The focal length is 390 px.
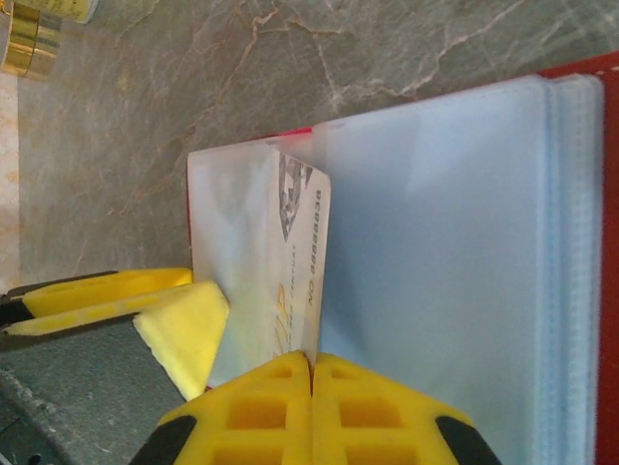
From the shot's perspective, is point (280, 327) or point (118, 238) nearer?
point (280, 327)

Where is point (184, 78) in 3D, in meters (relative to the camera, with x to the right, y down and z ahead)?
(-0.059, -0.073, 0.183)

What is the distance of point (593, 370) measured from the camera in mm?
69

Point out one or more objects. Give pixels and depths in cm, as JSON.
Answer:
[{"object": "card", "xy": [296, 250], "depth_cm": 10.7}]

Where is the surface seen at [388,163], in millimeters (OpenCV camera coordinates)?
(19, -17, 94)

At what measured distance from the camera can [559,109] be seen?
0.070 meters

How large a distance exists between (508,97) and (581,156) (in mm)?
18

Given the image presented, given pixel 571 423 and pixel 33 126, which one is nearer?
pixel 571 423

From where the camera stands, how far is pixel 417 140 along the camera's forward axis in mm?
89

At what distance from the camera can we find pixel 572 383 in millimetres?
70

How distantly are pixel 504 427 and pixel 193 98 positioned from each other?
16.9cm

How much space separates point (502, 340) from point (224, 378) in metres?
0.108

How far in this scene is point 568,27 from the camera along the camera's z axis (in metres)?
0.077

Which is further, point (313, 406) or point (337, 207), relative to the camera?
point (337, 207)

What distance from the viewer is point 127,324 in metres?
0.109

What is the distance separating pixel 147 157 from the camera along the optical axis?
21.2 centimetres

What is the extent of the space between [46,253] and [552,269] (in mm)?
420

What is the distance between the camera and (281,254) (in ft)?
0.381
